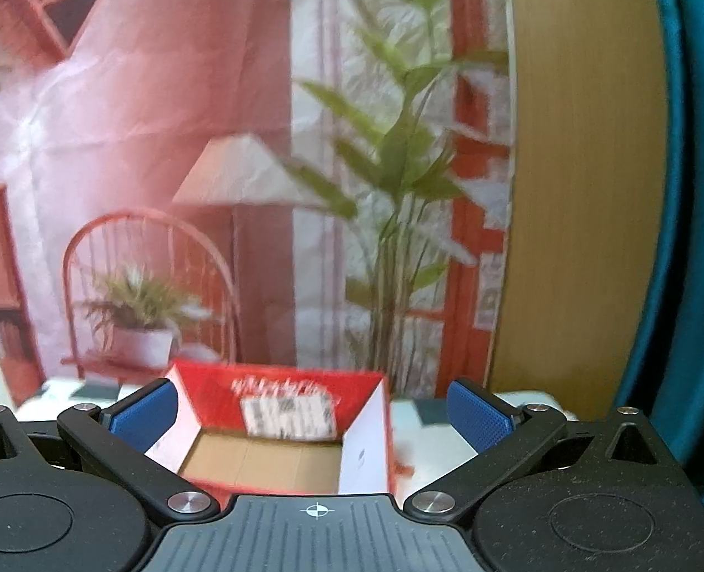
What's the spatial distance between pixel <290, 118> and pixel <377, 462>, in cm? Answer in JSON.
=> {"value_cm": 56.4}
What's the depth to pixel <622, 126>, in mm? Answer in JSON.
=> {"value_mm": 611}
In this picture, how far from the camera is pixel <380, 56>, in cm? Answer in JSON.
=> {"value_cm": 64.9}
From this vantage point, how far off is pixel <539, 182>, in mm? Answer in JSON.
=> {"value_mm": 696}
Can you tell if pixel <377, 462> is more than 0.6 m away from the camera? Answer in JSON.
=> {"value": false}
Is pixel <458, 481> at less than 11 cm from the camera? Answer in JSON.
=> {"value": true}
